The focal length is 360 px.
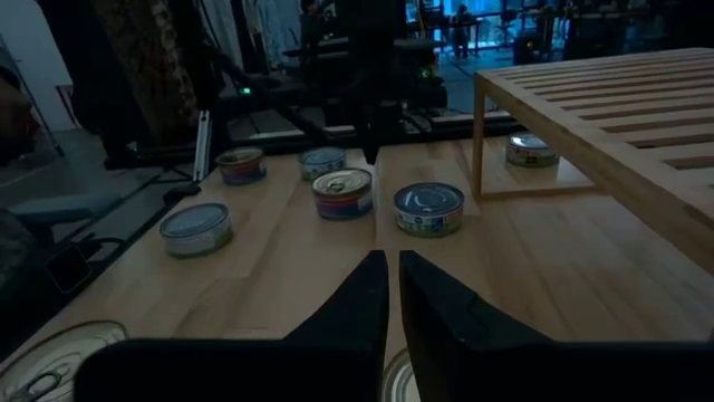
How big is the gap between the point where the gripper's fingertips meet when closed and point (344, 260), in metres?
0.30

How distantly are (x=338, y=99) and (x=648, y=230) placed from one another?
14.95 inches

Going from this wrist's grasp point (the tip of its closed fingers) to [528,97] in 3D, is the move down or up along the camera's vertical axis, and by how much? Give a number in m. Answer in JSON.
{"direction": "up", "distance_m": 0.104}

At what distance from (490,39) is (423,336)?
14.640ft

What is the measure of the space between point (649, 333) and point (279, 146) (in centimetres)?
67.5

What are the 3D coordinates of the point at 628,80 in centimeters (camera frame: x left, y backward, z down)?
(-23.0, -30.3, -10.4)

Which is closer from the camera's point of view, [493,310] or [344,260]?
[493,310]

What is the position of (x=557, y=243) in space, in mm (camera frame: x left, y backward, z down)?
(-215, -388, 44)

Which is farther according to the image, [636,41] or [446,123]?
[636,41]

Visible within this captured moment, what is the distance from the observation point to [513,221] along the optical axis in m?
0.44

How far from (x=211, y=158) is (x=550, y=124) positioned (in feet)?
2.14

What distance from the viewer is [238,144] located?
78.9 cm

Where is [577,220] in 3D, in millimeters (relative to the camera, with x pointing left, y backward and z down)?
(-258, -423, 20)

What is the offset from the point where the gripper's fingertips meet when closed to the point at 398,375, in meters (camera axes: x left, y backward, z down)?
(-0.019, -0.158, 0.109)

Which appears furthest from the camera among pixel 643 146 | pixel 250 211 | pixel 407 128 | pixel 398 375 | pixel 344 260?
pixel 407 128

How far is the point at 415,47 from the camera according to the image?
4.152 feet

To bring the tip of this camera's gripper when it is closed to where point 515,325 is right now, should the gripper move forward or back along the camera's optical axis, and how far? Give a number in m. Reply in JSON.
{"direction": "back", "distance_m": 0.047}

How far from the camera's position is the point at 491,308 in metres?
0.07

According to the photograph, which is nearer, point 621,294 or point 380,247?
point 621,294

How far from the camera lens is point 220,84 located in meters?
0.74

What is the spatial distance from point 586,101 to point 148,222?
0.57 meters

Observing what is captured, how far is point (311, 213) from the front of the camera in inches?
20.20

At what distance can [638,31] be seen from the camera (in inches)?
131.10

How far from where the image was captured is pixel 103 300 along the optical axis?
38.7cm

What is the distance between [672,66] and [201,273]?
0.53 metres

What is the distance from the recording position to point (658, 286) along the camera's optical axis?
0.32 m

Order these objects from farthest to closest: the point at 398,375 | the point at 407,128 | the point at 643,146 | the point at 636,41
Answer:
1. the point at 636,41
2. the point at 407,128
3. the point at 398,375
4. the point at 643,146
